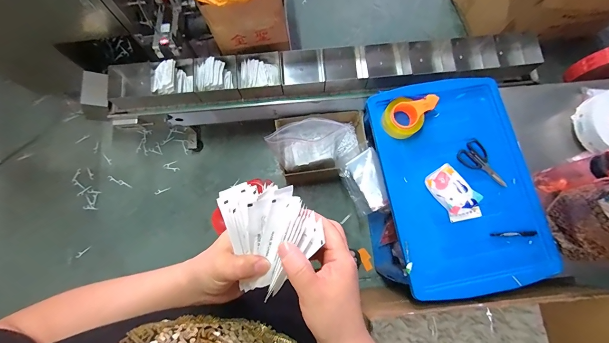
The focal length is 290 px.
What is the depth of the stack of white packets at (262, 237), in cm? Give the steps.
Edge pixels: (243, 182), (274, 295)
True span across the line of sight ≈ 11.3 cm
Span in pixels = √((274 - 243)² + (295 - 182)²) = 117 px
Depth = focal length · true span / span in pixels = 290 · 11.3 / 117 = 28.0 cm
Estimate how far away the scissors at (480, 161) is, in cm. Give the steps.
Edge pixels: (466, 145), (507, 186)
True span across the line of sight ≈ 17.4 cm
Span in pixels = √((507 - 466)² + (186 - 145)²) = 58 px
Depth = focal length · true span / span in pixels = 290 · 17.4 / 58 = 87.0 cm
